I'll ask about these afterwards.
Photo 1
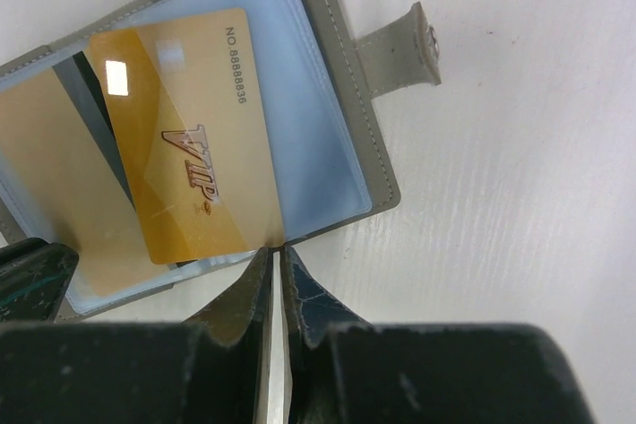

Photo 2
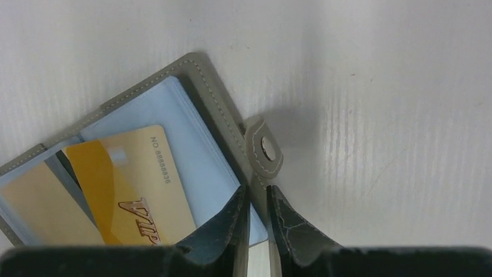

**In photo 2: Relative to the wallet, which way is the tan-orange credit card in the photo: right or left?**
Left

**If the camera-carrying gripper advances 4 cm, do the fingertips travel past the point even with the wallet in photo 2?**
Yes

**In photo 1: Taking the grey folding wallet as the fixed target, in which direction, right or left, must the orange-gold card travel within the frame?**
Right

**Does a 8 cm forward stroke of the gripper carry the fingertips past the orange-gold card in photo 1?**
Yes

